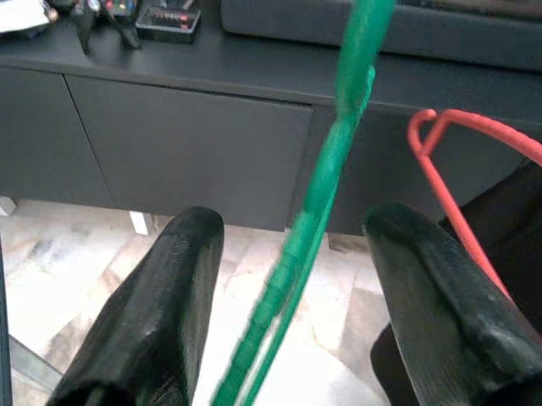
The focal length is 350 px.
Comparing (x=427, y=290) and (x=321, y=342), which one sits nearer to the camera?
(x=427, y=290)

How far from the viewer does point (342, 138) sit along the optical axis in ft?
0.289

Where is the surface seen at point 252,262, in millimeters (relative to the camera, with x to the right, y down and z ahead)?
(-58, 161, 936)

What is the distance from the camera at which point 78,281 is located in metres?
0.851

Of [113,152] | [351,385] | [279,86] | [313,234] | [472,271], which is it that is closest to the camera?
[472,271]

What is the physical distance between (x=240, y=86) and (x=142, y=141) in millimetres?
199

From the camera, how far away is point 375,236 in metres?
0.095

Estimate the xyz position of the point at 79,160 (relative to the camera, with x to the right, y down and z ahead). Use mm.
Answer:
(-354, -78, 621)

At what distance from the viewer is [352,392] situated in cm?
75.9

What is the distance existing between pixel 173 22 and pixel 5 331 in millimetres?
490

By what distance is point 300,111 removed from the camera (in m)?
0.517

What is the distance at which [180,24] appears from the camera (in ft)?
1.832

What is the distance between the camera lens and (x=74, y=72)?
488 mm

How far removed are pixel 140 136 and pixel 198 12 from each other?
9.47 inches

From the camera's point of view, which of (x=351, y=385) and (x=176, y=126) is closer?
(x=176, y=126)

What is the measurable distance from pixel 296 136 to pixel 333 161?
47.5cm

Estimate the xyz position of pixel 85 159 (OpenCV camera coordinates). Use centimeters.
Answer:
(-34.0, -8.0, 61.8)

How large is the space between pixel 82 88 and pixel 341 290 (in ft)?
2.407

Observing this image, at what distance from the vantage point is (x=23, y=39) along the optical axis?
1.677 feet

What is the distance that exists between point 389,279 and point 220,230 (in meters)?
0.046

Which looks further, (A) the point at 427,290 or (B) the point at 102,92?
(B) the point at 102,92

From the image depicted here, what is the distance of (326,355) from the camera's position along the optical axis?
2.626 ft

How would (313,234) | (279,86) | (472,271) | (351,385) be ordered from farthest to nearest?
(351,385)
(279,86)
(313,234)
(472,271)
